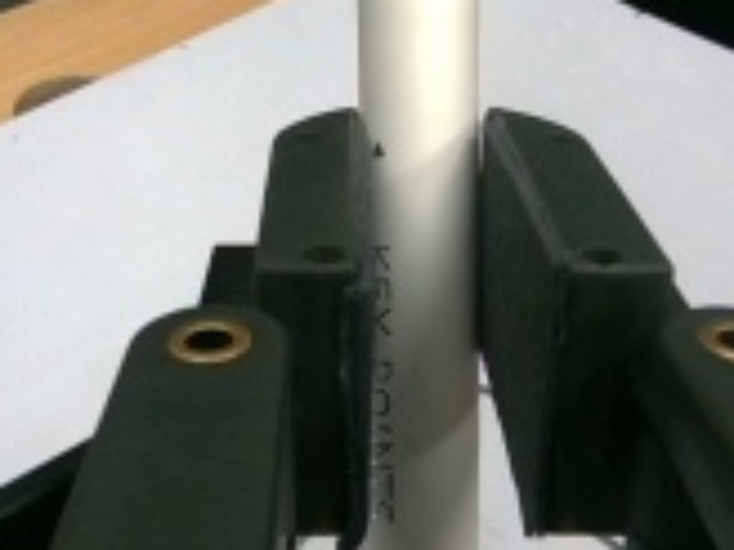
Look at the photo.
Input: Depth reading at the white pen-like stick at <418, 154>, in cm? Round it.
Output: 9
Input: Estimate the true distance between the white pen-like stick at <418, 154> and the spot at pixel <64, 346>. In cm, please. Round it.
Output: 22
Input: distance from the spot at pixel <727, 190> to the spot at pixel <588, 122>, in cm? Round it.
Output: 6
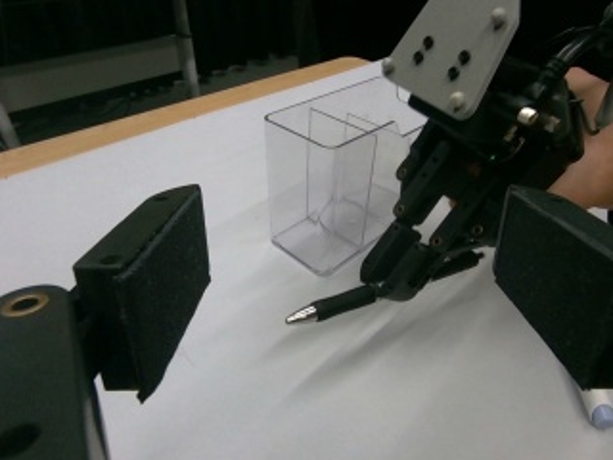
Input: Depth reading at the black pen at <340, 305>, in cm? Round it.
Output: 23
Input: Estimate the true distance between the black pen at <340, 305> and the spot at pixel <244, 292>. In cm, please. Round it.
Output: 8
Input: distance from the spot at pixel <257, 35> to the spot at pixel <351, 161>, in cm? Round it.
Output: 267
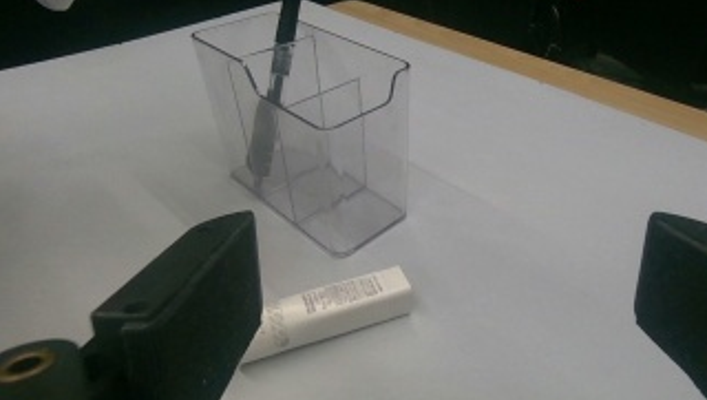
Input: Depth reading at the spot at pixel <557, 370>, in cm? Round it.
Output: 21
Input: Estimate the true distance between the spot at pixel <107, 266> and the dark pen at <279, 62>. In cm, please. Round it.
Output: 16
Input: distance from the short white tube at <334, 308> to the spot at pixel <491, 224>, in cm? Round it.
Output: 12
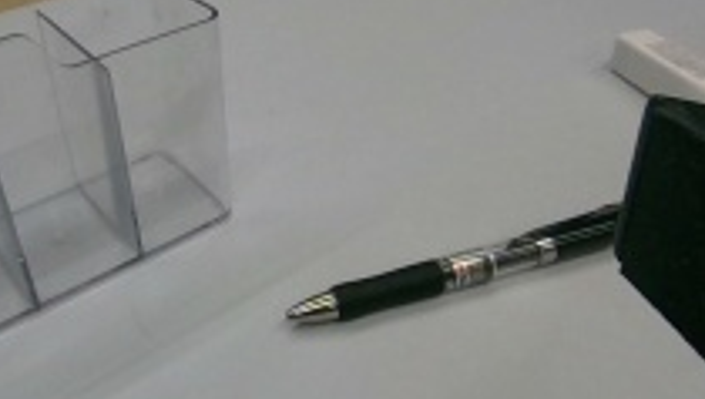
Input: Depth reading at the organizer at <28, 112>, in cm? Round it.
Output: 20
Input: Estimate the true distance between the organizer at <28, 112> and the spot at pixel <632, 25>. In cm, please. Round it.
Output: 34
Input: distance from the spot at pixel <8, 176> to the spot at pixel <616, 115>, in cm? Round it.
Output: 27
